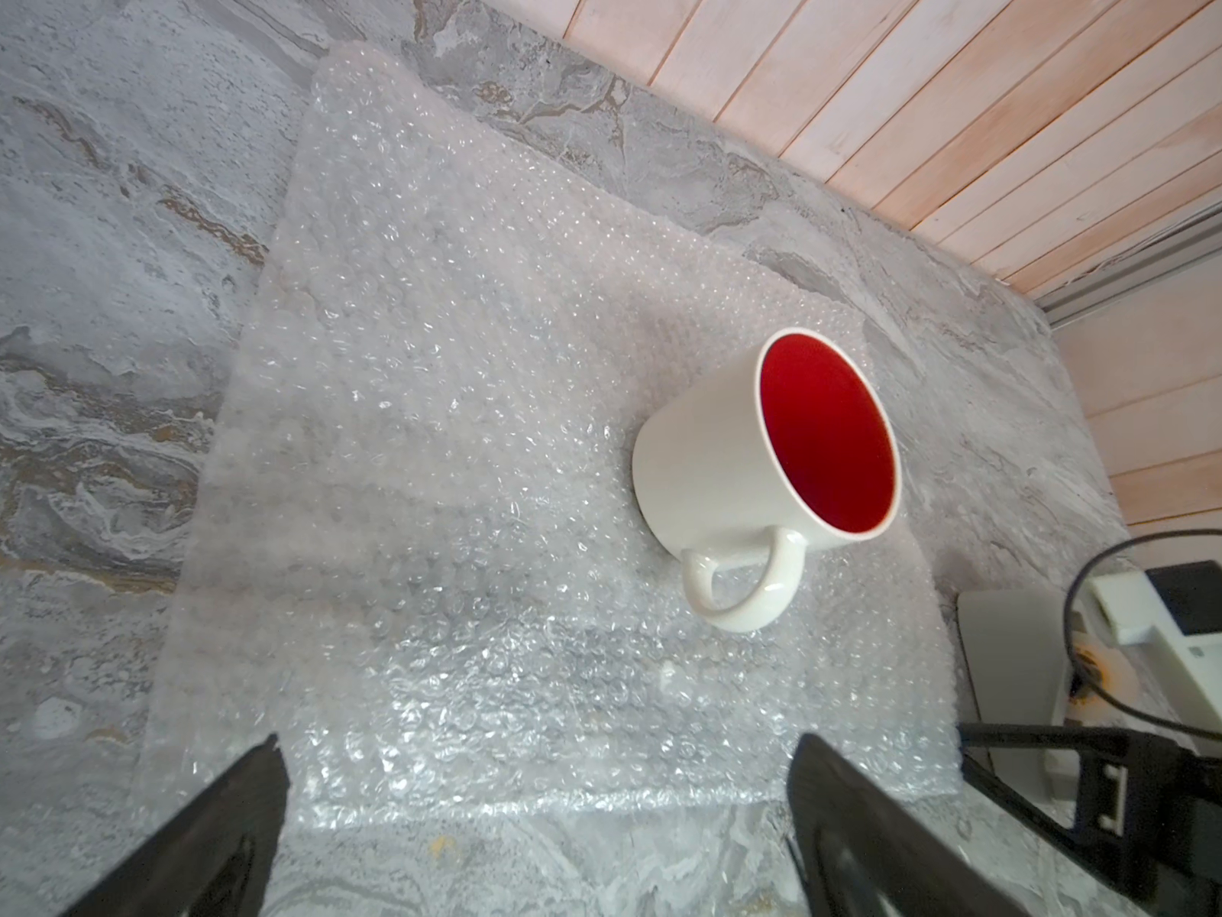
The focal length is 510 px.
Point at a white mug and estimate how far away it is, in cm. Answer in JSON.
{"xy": [769, 479], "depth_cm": 19.6}
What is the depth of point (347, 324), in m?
0.212
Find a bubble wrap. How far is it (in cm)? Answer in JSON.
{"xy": [428, 609], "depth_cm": 19.3}
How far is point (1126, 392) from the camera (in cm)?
58.1
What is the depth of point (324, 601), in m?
0.179
